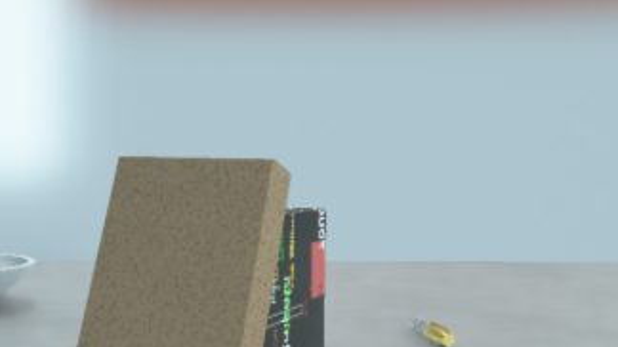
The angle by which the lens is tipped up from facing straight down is 88°.
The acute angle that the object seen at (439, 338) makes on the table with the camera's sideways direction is 76°.
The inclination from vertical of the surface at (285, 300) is 0°.
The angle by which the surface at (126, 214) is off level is 69°.
